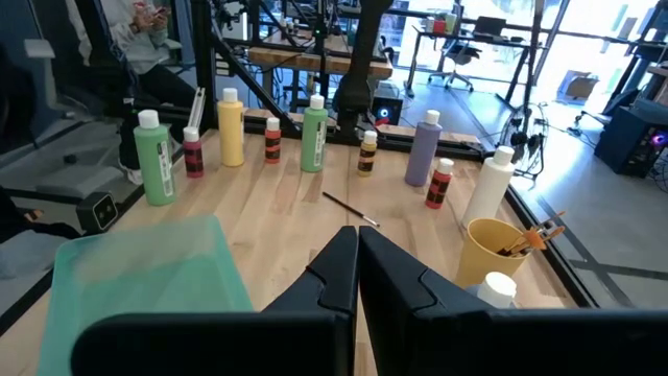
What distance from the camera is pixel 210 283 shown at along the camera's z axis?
459 mm

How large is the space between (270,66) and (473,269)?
1.637 m

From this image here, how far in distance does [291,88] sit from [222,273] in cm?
283.3

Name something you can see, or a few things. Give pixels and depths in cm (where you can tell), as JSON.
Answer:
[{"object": "yellow bottle", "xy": [231, 128], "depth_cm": 68.8}, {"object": "lavender bottle", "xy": [425, 153], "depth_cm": 70.5}, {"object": "green bottle", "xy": [152, 157], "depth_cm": 54.9}, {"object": "yellow cup", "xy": [500, 251]}, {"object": "white bottle", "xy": [491, 186], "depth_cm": 57.3}, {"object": "loose brush", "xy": [350, 210], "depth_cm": 64.3}]

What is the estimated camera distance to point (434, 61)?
14.178 ft

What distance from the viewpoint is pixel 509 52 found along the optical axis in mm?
4212

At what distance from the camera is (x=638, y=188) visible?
106.64 inches

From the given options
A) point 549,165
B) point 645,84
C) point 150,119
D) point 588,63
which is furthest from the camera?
point 588,63

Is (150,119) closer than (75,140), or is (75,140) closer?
(150,119)

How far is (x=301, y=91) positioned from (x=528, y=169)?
2.057 meters

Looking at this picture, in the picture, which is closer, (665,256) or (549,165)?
(665,256)

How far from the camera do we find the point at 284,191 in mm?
675

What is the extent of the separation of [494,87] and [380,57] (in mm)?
3644

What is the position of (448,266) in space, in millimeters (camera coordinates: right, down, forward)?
(186, 127, 539)

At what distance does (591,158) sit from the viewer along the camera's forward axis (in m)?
3.144

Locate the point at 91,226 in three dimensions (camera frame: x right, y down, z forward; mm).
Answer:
(-355, 58, 498)

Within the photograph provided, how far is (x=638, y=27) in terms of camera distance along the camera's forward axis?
3.049 meters

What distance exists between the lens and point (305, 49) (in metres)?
1.830
